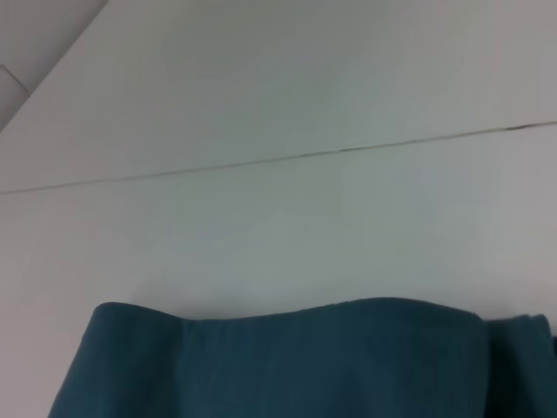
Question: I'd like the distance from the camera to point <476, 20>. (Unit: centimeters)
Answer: Maybe 39.3 centimeters.

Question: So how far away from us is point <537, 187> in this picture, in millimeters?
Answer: It's 274 millimeters away.

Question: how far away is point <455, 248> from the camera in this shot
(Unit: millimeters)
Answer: Point <455, 248> sits about 273 millimeters away.

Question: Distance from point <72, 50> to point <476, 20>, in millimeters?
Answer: Around 690 millimeters.

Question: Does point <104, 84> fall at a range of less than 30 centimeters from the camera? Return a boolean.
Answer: false

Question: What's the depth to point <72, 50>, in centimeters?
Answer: Roughly 86.8 centimeters from the viewpoint.

